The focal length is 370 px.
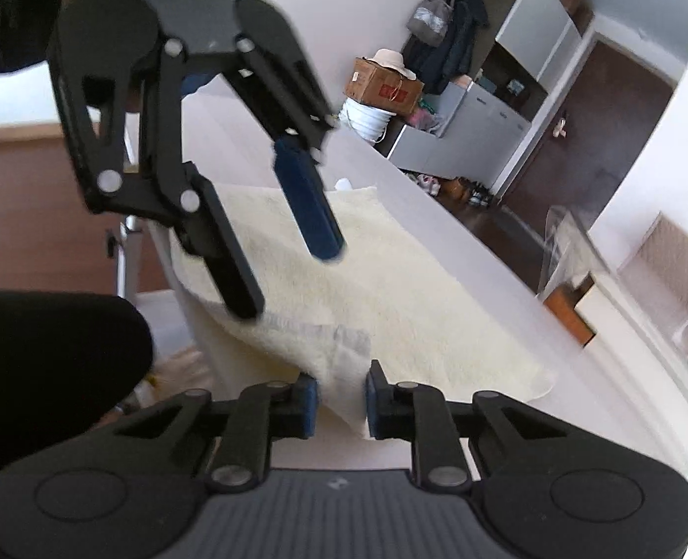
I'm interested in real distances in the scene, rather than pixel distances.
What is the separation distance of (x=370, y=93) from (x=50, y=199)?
67.65 inches

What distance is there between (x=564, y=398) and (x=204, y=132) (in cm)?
45.3

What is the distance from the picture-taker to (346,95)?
2.017 meters

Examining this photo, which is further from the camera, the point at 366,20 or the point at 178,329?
the point at 366,20

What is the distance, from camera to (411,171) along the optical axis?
99.36 inches

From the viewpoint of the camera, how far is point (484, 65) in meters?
2.306

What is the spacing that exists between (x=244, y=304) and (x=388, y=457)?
105mm

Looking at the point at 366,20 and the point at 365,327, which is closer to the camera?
the point at 365,327

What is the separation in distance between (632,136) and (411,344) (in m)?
3.526

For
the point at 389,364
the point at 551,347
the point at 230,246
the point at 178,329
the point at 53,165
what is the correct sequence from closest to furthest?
the point at 230,246 < the point at 389,364 < the point at 551,347 < the point at 178,329 < the point at 53,165

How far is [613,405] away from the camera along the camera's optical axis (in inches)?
12.07

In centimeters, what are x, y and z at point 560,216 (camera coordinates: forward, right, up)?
(52.6, 36.0, 10.6)

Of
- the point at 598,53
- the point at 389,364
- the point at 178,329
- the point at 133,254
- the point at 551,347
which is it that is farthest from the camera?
the point at 598,53

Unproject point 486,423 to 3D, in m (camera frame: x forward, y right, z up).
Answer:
(0.076, 0.033, -0.034)

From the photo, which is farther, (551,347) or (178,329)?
(178,329)

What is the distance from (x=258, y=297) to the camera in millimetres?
137

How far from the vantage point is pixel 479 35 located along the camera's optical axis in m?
2.005

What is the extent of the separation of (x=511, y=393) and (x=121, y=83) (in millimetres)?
294

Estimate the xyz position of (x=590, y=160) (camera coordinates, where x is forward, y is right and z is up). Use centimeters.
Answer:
(268.1, 227.0, 109.6)

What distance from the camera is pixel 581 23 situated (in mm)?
2186

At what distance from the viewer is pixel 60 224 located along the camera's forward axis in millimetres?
1007

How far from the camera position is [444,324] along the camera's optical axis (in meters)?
0.274

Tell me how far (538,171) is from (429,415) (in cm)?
371.9
